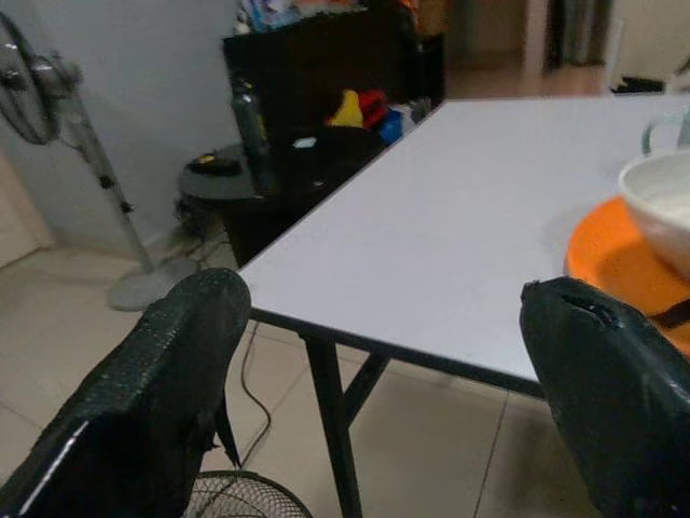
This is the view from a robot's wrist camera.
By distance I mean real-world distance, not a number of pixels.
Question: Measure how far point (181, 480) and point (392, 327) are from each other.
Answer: 0.27 m

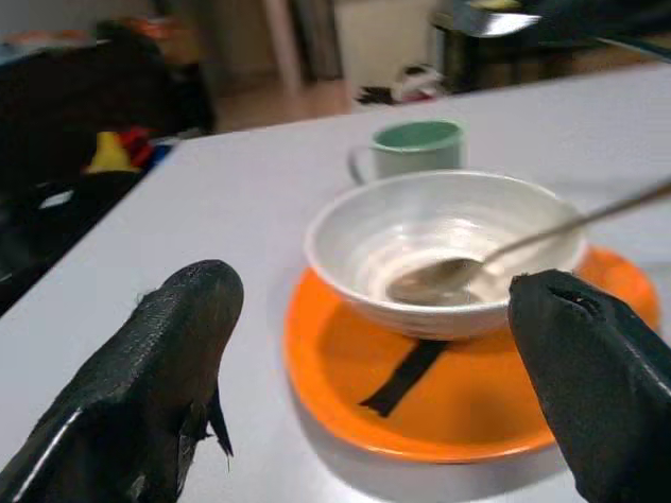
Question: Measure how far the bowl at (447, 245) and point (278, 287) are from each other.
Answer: 0.14 m

